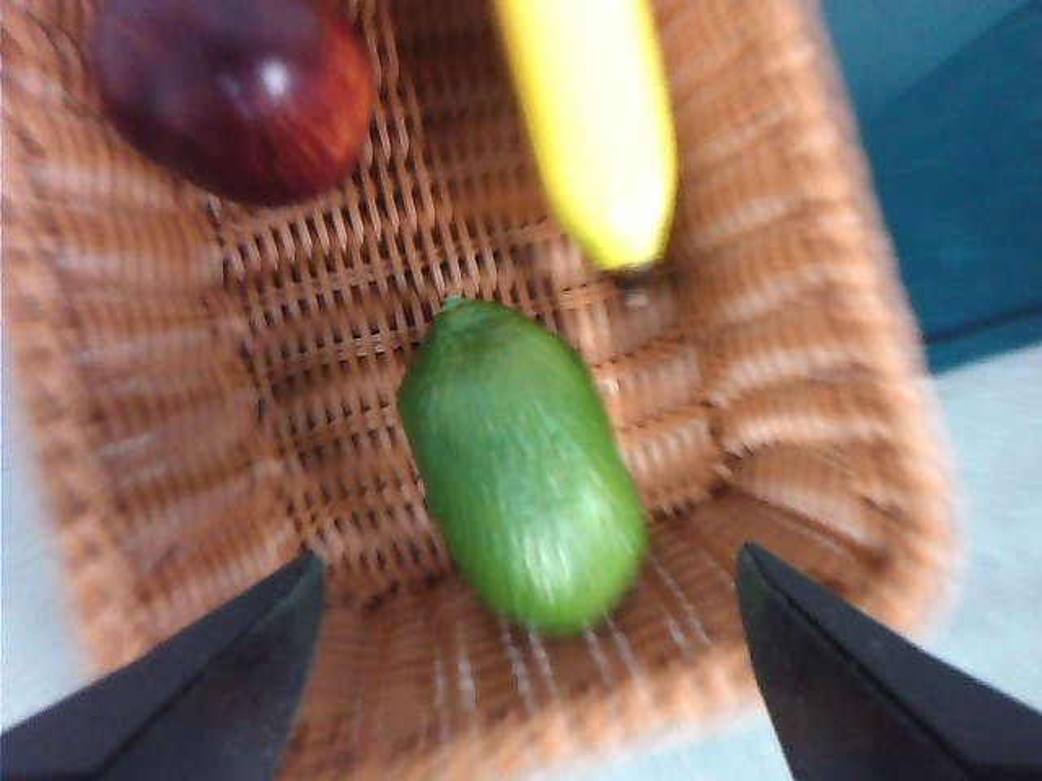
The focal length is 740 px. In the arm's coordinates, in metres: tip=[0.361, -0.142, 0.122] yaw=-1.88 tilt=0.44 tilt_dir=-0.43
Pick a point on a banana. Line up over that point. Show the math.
Banana: at (583, 57)
Going straight down, the gripper lands at: (528, 541)
Gap right in the picture ≈ 0.015 m
Gap up in the picture ≈ 0.116 m
Picture right, in the arm's axes = (cos(yaw), sin(yaw)) = (cos(-1.88), sin(-1.88)) = (-0.304, -0.953)
Picture up, in the arm's axes = (-sin(yaw), cos(yaw)) = (0.953, -0.304)
Move = gap right × picture right + gap up × picture up = 0.015 × (-0.304, -0.953) + 0.116 × (0.953, -0.304) = (0.106, -0.050) m
New position = tip + move = (0.361, -0.142) + (0.106, -0.050) = (0.467, -0.192) m
Length of the move = √(0.106² + (-0.050)²) = 0.117 m
Lined up already (within 0.02 m)? 0.117 ≥ 0.02, so no
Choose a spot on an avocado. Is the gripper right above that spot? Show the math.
Avocado: at (533, 503)
Going straight down, the gripper lands at: (528, 541)
Gap right in the picture ≈ 0.002 m
Gap up in the picture ≈ 0.008 m
Picture right, in the arm's axes = (cos(yaw), sin(yaw)) = (cos(-1.88), sin(-1.88)) = (-0.304, -0.953)
Picture up, in the arm's axes = (-sin(yaw), cos(yaw)) = (0.953, -0.304)
Move = gap right × picture right + gap up × picture up = 0.002 × (-0.304, -0.953) + 0.008 × (0.953, -0.304) = (0.007, -0.004) m
New position = tip + move = (0.361, -0.142) + (0.007, -0.004) = (0.368, -0.146) m
Length of the move = √(0.007² + (-0.004)²) = 0.008 m
Lined up (within 0.02 m)? 0.008 < 0.02, so yes
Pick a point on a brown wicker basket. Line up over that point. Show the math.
Brown wicker basket: at (215, 349)
Going straight down, the gripper lands at: (528, 541)
Gap right in the picture ≈ -0.084 m
Gap up in the picture ≈ 0.049 m
Picture right, in the arm's axes = (cos(yaw), sin(yaw)) = (cos(-1.88), sin(-1.88)) = (-0.304, -0.953)
Picture up, in the arm's axes = (-sin(yaw), cos(yaw)) = (0.953, -0.304)
Move = gap right × picture right + gap up × picture up = -0.084 × (-0.304, -0.953) + 0.049 × (0.953, -0.304) = (0.072, 0.065) m
New position = tip + move = (0.361, -0.142) + (0.072, 0.065) = (0.433, -0.077) m
Length of the move = √(0.072² + 0.065²) = 0.097 m
Lined up already (within 0.02 m)? 0.097 ≥ 0.02, so no
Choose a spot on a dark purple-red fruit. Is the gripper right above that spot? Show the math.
Dark purple-red fruit: at (240, 93)
Going straight down, the gripper lands at: (528, 541)
Gap right in the picture ≈ -0.063 m
Gap up in the picture ≈ 0.099 m
Picture right, in the arm's axes = (cos(yaw), sin(yaw)) = (cos(-1.88), sin(-1.88)) = (-0.304, -0.953)
Picture up, in the arm's axes = (-sin(yaw), cos(yaw)) = (0.953, -0.304)
Move = gap right × picture right + gap up × picture up = -0.063 × (-0.304, -0.953) + 0.099 × (0.953, -0.304) = (0.113, 0.030) m
New position = tip + move = (0.361, -0.142) + (0.113, 0.030) = (0.474, -0.112) m
Length of the move = √(0.113² + 0.030²) = 0.117 m
Lined up (within 0.02 m)? 0.117 ≥ 0.02, so no
